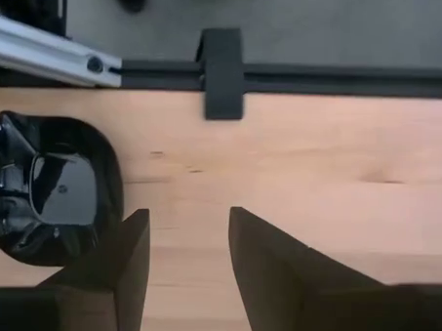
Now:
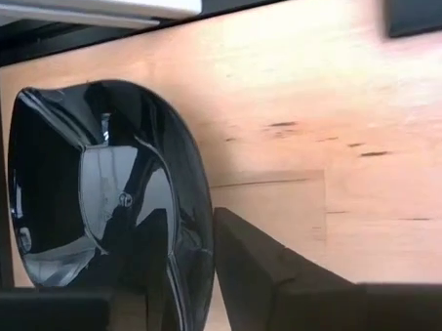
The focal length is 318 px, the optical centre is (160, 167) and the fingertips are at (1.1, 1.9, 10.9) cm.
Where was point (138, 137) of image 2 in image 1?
[78, 152]
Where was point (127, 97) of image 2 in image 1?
[76, 128]
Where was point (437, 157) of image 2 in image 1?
[222, 176]
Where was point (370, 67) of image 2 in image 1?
[198, 131]
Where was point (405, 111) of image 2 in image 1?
[210, 153]
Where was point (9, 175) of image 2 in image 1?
out of view
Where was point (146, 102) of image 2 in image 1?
[90, 132]
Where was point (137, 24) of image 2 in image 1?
[80, 84]
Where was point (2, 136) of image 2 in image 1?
out of view
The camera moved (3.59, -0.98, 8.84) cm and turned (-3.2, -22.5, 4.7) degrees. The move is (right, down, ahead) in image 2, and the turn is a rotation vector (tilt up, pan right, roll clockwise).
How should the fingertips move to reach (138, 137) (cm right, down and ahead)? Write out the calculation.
Same point in image 1: (78, 152)
Lens distortion: small
Corrected for the turn = (78, 152) rotated by (3.2, 22.5, -4.7) degrees = (203, 136)
Disparity in x = 203 − 138 = 65 px
Pixels from centre = 203 − 160 = 43 px
Depth = (focal length × move right − pixels from centre × move ahead) ÷ disparity = (318 × 3.59 − 43 × 8.84) ÷ 65 = (1141.62 − 380.12) ÷ 65 = 761.5 ÷ 65 = 11.7 cm
Right of the camera = (x − centre x) × depth ÷ focal length = (138 − 160) × 11.7 ÷ 318 = -0.8 cm
Down from the camera = (y − centre y) × depth ÷ focal length = (137 − 167) × 11.7 ÷ 318 = -1.1 cm
Offset = (right, down, depth) − fingertips = (-0.8, -1.1, 11.7) − (1.1, 1.9, 10.9) = (-1.9, -3.0, 0.8) cm
Between the fingers? no
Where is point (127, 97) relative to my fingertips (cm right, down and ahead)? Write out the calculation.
Same point in image 1: (76, 128)
Lens distortion: small
Corrected for the turn = (76, 128) rotated by (3.2, 22.5, -4.7) degrees = (199, 113)
Disparity in x = 199 − 127 = 72 px
Pixels from centre = 199 − 160 = 39 px
Depth = (focal length × move right − pixels from centre × move ahead) ÷ disparity = (318 × 3.59 − 39 × 8.84) ÷ 72 = (1141.62 − 344.76) ÷ 72 = 796.86 ÷ 72 = 11.1 cm
Right of the camera = (x − centre x) × depth ÷ focal length = (127 − 160) × 11.1 ÷ 318 = -1.2 cm
Down from the camera = (y − centre y) × depth ÷ focal length = (97 − 167) × 11.1 ÷ 318 = -2.4 cm
Offset = (right, down, depth) − fingertips = (-1.2, -2.4, 11.1) − (1.1, 1.9, 10.9) = (-2.3, -4.3, 0.2) cm
Between the fingers? no
